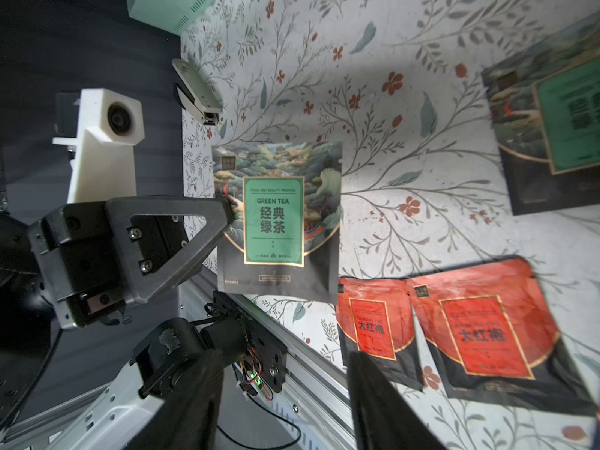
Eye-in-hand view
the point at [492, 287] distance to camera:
17.5 centimetres
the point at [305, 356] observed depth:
32.3 centimetres
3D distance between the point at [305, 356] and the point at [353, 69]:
30.7 centimetres
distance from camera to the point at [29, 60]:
37.2 centimetres
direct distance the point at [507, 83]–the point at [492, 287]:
12.2 centimetres
